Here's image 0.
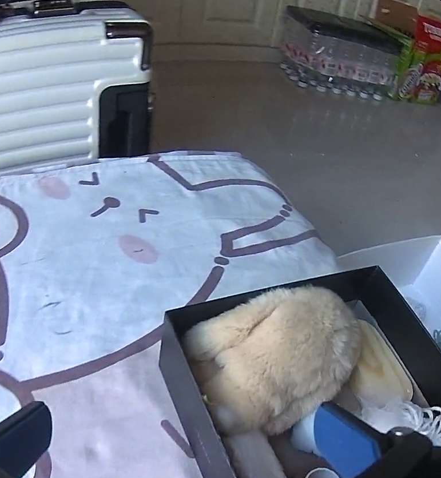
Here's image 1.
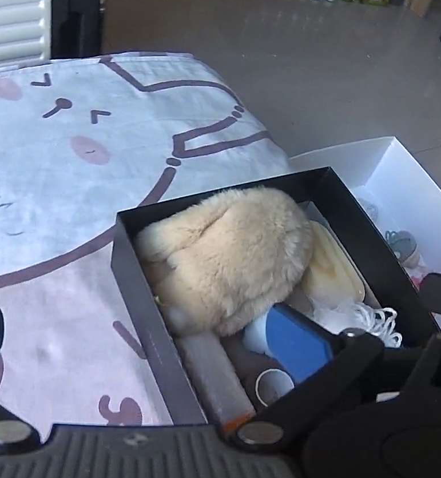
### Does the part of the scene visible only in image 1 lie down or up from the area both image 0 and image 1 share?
down

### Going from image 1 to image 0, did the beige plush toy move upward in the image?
no

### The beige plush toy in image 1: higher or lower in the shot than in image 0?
higher

